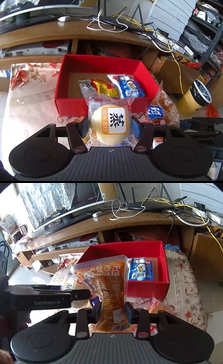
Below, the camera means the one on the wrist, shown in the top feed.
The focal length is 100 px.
the floral cloth near (28, 97)–the liner near (197, 95) distance: 0.959 m
distance from camera to the blue-white packet near (128, 86): 0.316 m
distant one of the red-yellow snack packet near (103, 86), the red box near (72, 105): the red-yellow snack packet
camera-to-floral cloth near (28, 97) distance: 0.230 m
camera depth of the liner near (197, 95): 0.583 m
